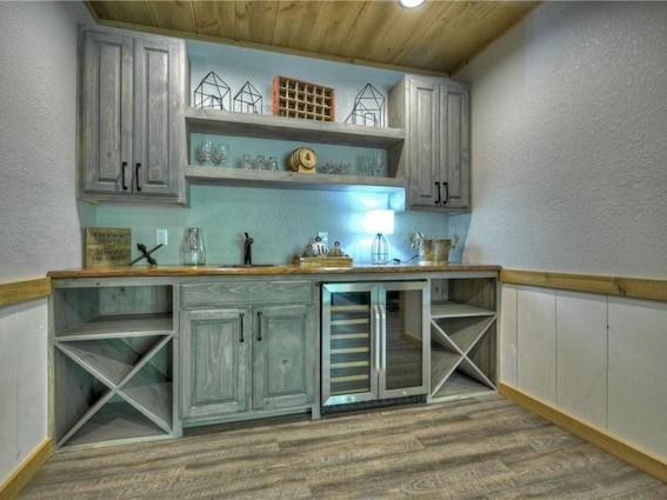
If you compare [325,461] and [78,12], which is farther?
[78,12]

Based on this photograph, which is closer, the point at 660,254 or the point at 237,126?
the point at 660,254

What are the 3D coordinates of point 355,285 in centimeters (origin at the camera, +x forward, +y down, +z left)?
(202, 22, -13)

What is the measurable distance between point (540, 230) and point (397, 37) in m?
1.71

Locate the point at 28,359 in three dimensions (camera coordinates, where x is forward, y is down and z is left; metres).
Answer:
(1.40, 0.50, 1.40)

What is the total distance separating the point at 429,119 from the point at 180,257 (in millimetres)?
2198

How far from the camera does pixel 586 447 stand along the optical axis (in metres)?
1.76

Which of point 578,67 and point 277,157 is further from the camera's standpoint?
point 277,157

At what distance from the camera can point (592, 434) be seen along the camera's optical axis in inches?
70.9

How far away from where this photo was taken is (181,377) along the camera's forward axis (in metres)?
1.74

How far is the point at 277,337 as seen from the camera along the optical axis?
1.90 m

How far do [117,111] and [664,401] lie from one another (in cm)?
327

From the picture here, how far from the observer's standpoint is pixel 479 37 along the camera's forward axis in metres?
2.45

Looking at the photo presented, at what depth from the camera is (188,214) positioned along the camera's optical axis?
2323 mm

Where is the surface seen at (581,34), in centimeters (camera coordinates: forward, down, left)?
(188, -122, -140)

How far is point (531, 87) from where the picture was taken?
7.17 ft

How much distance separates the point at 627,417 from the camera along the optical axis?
5.47 ft

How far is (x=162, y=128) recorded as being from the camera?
78.8 inches

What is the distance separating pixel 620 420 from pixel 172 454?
229 centimetres

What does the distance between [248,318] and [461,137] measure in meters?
2.18

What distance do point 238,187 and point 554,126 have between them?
7.02ft
